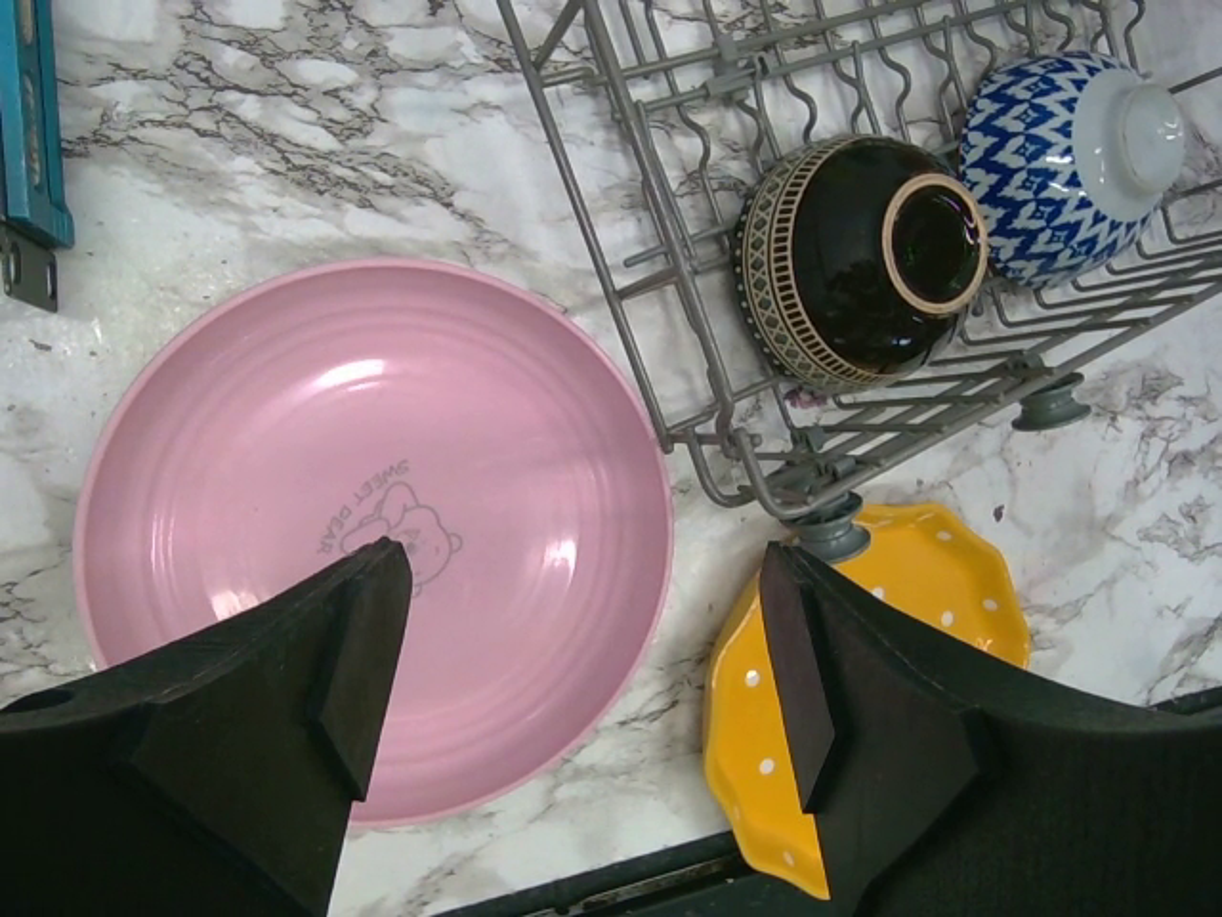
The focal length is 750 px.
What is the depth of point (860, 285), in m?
0.287
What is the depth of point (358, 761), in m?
0.118
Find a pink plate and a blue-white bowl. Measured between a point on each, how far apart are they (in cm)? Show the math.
Pink plate: at (354, 402), depth ≈ 27.1 cm
Blue-white bowl: at (1072, 151), depth ≈ 33.6 cm
Difference across the image ≈ 32.5 cm
Depth difference = 33.6 - 27.1 = 6.5 cm
Straight-line distance = √(difference across the image² + depth difference²) = √(32.5² + 6.5²) = 33.1 cm
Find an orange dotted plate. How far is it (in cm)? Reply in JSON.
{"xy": [927, 564], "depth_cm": 38.4}
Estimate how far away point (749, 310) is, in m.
0.318
